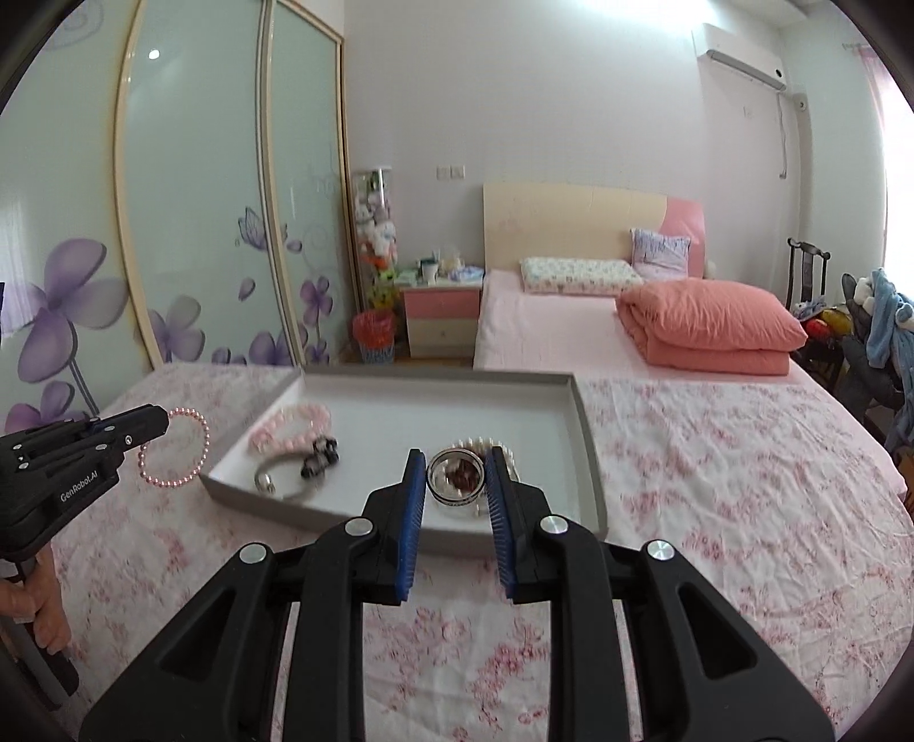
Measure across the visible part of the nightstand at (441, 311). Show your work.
True size ≈ 46.6 cm
Endpoints: (441, 279), (441, 357)
Apparent size = 357 - 279 = 78 px
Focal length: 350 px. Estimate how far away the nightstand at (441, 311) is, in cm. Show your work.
Depth = focal length × true size / apparent size = 350 × 46.6 / 78 = 209.1 cm
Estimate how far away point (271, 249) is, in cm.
139.0
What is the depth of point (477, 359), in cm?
120.4
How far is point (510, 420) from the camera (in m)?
0.348
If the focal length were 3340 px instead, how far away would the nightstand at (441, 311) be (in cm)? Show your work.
Depth = focal length × true size / apparent size = 3340 × 46.6 / 78 = 1995.4 cm
